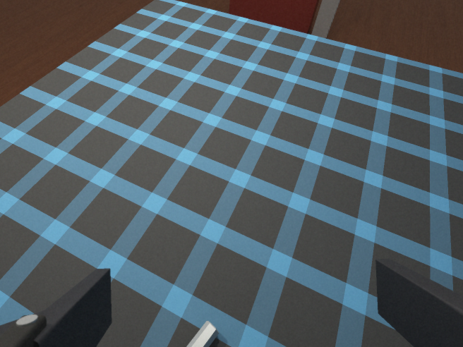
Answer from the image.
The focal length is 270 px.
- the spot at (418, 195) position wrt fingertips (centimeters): 15.1 right, then 2.6 up, then 10.5 forward
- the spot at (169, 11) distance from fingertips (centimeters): 39.5
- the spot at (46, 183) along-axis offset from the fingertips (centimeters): 10.3
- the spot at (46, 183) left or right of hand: left
